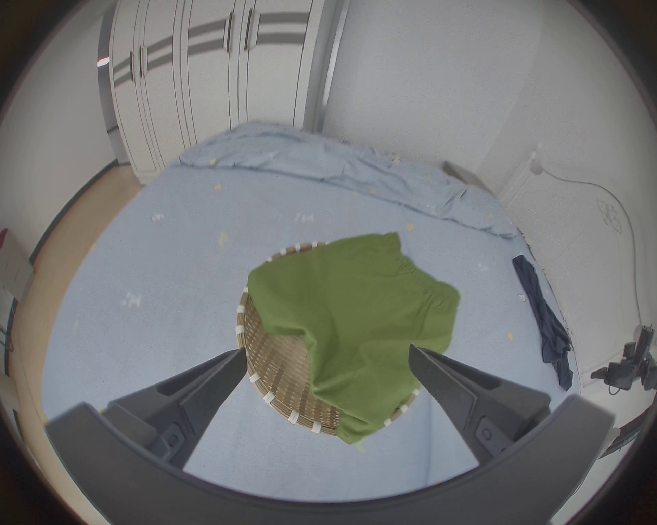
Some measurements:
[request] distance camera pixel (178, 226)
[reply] About 36.1 cm from the camera.
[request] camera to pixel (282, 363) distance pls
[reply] Roughly 23.3 cm.
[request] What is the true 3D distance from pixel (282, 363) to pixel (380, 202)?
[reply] I get 54.4 cm.
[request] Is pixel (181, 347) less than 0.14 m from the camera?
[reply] no
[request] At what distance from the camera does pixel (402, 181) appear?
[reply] About 59.2 cm.
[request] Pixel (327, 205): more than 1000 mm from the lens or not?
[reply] no
